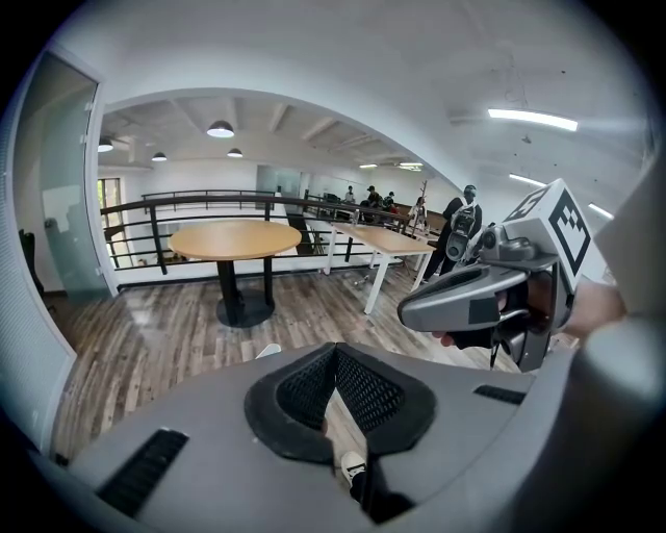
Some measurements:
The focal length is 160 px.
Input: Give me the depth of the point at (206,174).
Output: 478.1 centimetres
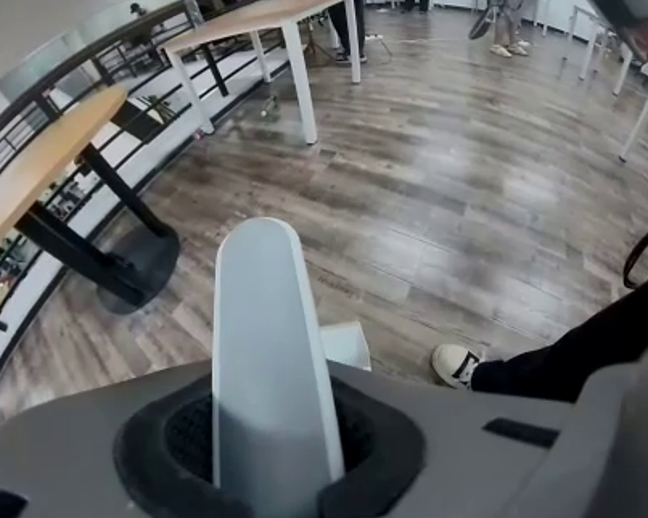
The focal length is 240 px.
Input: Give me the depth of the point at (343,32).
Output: 175.3 centimetres
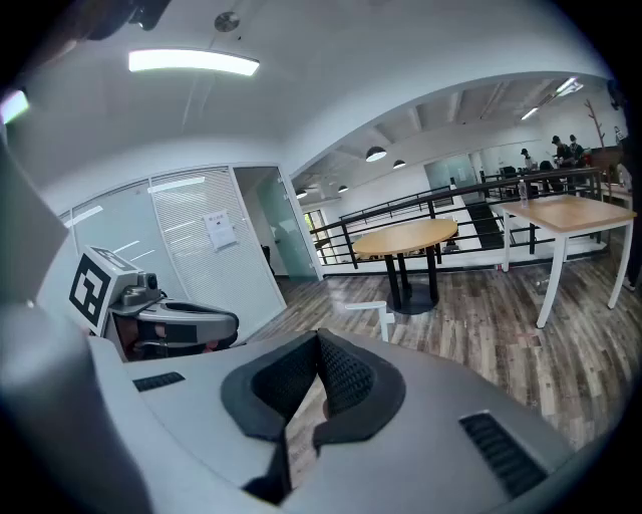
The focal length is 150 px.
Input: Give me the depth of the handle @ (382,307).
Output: 42.9 centimetres
